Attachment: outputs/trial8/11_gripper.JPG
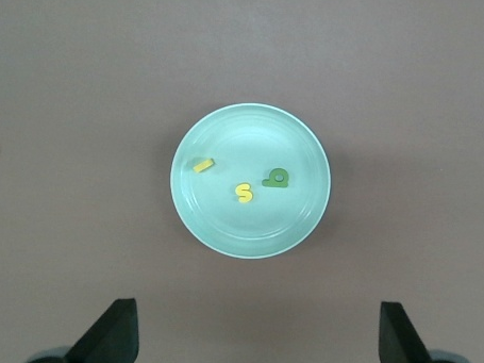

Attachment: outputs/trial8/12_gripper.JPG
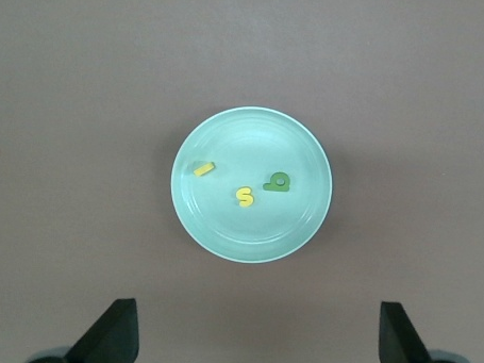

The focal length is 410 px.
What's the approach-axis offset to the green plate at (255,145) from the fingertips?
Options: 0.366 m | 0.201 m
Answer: 0.366 m
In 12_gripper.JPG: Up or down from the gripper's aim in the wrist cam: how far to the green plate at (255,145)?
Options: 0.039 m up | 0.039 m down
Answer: 0.039 m up
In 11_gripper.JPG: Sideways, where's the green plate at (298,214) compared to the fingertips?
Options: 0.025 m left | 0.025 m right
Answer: 0.025 m right
